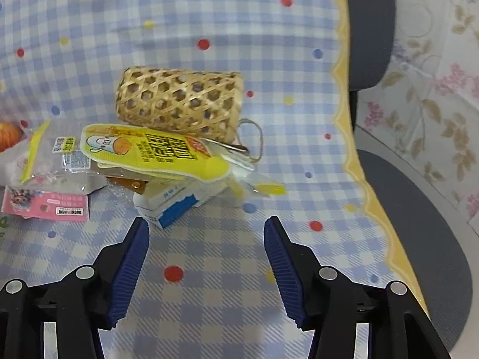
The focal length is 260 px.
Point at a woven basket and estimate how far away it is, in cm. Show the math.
Position in the image: (179, 103)
Opposite edges: (115, 92), (241, 109)
Size in pixels = sqrt((241 - 115)^2 + (109 - 92)^2) = 127 px
Real size ≈ 13.5 cm
Distance = focal length * real size / size in pixels = 260 * 13.5 / 127 = 27.6 cm
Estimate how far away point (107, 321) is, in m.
0.06
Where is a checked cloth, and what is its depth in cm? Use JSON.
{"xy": [223, 311], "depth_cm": 16.8}
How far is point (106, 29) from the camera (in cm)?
27.3
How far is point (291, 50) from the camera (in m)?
0.31
